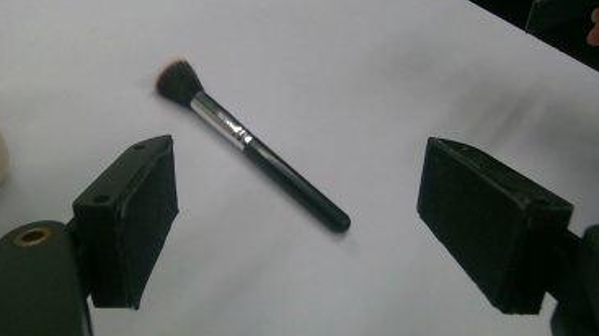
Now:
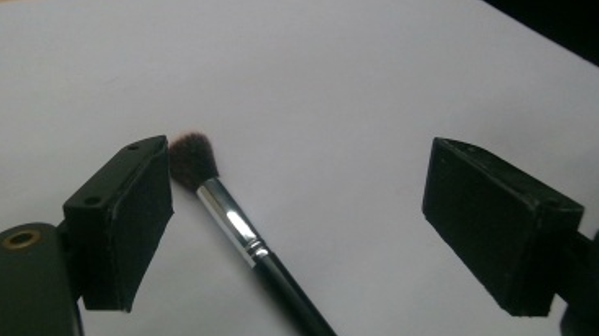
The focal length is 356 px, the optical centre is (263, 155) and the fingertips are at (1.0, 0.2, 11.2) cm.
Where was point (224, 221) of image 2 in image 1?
[215, 120]
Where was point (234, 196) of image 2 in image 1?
[218, 102]
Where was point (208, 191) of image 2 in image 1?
[198, 101]
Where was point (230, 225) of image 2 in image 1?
[221, 122]
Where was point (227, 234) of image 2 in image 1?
[220, 130]
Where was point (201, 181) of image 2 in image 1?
[192, 95]
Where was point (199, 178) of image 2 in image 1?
[191, 92]
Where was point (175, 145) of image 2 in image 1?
[165, 71]
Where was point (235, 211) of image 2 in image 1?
[223, 112]
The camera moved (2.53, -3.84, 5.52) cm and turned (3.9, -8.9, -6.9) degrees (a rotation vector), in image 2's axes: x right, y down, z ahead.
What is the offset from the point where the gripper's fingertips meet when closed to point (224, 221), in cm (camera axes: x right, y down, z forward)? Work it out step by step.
In image 1: (215, 120)
Lens distortion: small
With the camera's turn undone = (215, 120) rotated by (-3.9, 8.9, 6.9) degrees = (274, 142)
Shift in y = 142 - 221 = -79 px
Pixels from centre = 142 - 155 = -13 px
Depth = (focal length · move down - pixels from centre · move ahead) / shift = (356 · (-3.84) - (-13) · 5.52) / (-79) = (-1367.04 - (-71.76)) / (-79) = -1295.28 / (-79) = 16.4 cm
Right of the camera = (x - centre x) · depth / focal length = (224 - 263) · 16.4 / 356 = -1.8 cm
Down from the camera = (y - centre y) · depth / focal length = (221 - 155) · 16.4 / 356 = 3.0 cm
Offset = (right, down, depth) - fingertips = (-1.8, 3.0, 16.4) - (1.0, 0.2, 11.2) = (-2.8, 2.8, 5.2) cm
Between the fingers? no
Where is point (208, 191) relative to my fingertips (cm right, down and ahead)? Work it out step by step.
In image 1: (198, 101)
Lens distortion: small
With the camera's turn undone = (198, 101) rotated by (-3.9, 8.9, 6.9) degrees = (260, 122)
Shift in y = 122 - 191 = -69 px
Pixels from centre = 122 - 155 = -33 px
Depth = (focal length · move down - pixels from centre · move ahead) / shift = (356 · (-3.84) - (-33) · 5.52) / (-69) = (-1367.04 - (-182.16)) / (-69) = -1184.88 / (-69) = 17.2 cm
Right of the camera = (x - centre x) · depth / focal length = (208 - 263) · 17.2 / 356 = -2.7 cm
Down from the camera = (y - centre y) · depth / focal length = (191 - 155) · 17.2 / 356 = 1.7 cm
Offset = (right, down, depth) - fingertips = (-2.7, 1.7, 17.2) - (1.0, 0.2, 11.2) = (-3.7, 1.5, 6.0) cm
Between the fingers? no
